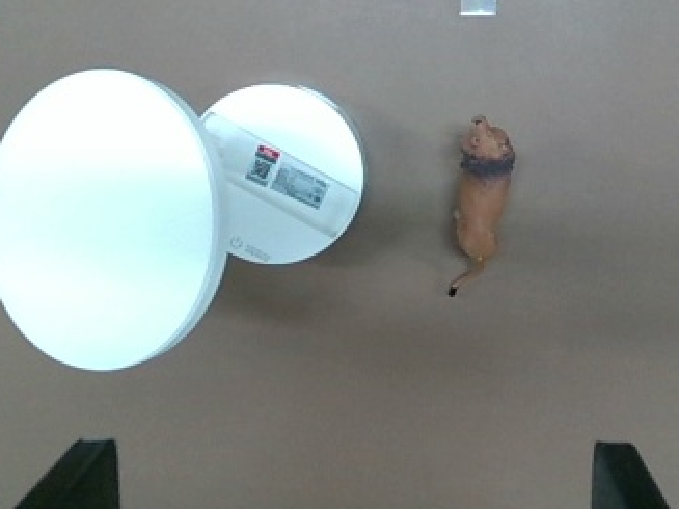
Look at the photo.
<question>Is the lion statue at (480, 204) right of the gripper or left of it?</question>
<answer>right</answer>
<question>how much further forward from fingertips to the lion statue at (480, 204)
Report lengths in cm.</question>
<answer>33.4cm</answer>
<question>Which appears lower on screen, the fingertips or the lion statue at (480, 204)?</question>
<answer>the fingertips</answer>
